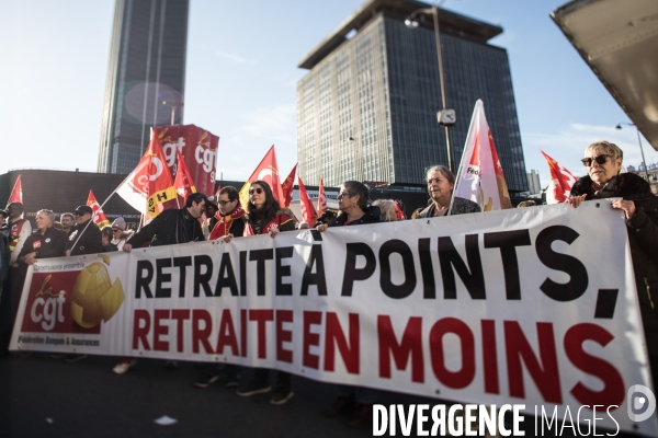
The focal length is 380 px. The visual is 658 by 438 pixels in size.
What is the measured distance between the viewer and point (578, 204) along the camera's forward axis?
238 centimetres

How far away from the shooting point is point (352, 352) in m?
2.78

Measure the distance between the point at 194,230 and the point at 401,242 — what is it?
2.70 meters

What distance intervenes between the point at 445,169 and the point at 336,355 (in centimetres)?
185

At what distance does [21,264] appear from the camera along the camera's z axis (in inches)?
203

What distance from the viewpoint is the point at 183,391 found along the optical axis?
3.38 m

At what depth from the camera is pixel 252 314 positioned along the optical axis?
131 inches

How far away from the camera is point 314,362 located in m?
2.90

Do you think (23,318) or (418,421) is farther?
(23,318)

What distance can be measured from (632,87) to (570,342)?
348 cm

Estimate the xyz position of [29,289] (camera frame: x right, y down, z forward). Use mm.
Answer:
(-3861, 910, 4918)

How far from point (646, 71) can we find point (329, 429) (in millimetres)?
4545

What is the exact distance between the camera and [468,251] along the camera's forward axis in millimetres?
2605

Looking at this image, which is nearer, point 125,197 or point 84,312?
point 84,312

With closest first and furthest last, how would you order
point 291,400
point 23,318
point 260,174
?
point 291,400 < point 23,318 < point 260,174

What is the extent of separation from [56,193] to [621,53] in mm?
34813

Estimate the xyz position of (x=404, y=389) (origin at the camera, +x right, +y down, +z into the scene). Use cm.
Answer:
(50, 113, 254)

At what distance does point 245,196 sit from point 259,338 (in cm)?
152

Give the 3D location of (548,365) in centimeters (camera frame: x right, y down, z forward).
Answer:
(127, 84, 220)

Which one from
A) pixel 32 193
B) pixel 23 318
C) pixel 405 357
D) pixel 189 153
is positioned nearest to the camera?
pixel 405 357

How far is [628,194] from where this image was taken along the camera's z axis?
2.46 m

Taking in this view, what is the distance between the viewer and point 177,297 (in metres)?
3.81
